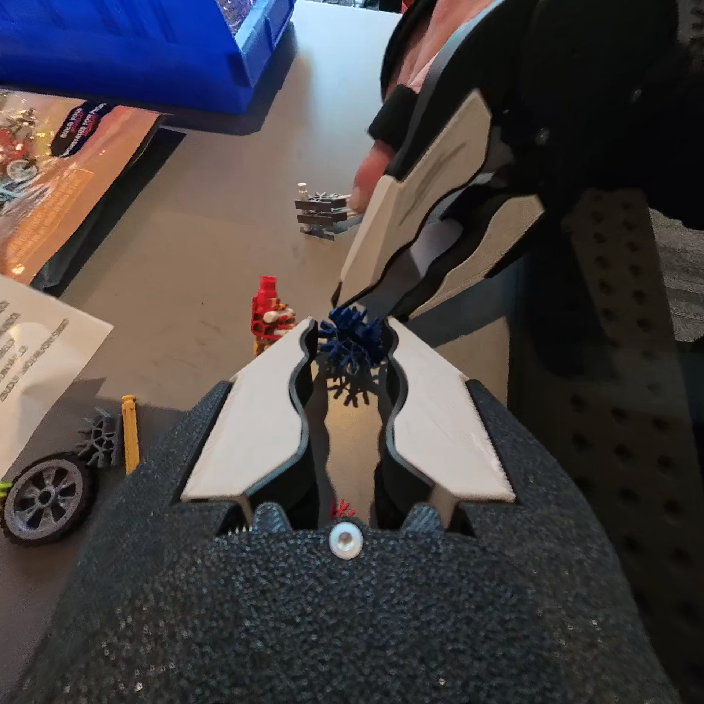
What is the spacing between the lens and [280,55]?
1.055ft

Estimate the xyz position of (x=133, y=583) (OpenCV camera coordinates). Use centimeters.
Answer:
(-3.7, 3.9, 5.0)

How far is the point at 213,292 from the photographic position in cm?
21.3

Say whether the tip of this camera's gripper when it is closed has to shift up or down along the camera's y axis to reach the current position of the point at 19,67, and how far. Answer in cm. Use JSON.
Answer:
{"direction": "up", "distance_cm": 25.2}

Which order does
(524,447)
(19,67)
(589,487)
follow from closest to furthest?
1. (524,447)
2. (589,487)
3. (19,67)

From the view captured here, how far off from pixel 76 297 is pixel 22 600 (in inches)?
6.93

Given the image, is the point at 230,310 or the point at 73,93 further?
the point at 73,93

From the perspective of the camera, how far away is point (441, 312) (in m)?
0.210

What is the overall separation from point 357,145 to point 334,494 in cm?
29.1

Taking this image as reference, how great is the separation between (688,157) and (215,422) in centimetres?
34.5

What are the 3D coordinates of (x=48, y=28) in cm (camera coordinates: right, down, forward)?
(-24.7, -26.3, 24.1)

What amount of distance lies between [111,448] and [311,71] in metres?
0.391

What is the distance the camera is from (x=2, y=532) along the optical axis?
0.156 metres

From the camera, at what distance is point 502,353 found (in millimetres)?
199

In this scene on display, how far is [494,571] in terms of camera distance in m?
0.047

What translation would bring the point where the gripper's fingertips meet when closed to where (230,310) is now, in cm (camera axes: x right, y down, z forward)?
(-8.6, -1.4, 5.6)

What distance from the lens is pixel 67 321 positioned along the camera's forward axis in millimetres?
103

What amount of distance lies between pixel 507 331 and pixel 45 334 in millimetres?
237

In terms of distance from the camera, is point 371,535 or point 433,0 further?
point 433,0

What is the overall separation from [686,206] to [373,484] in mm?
322

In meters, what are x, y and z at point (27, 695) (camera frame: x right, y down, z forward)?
(-0.043, 0.046, 0.039)

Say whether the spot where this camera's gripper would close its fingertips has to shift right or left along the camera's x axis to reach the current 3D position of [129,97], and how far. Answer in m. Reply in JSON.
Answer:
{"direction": "left", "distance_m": 0.216}

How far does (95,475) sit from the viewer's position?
0.548 feet

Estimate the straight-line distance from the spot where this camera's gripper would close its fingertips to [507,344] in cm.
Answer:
11.8

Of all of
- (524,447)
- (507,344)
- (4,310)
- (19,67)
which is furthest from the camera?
(19,67)

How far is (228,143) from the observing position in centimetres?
27.0

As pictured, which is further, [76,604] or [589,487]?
[589,487]
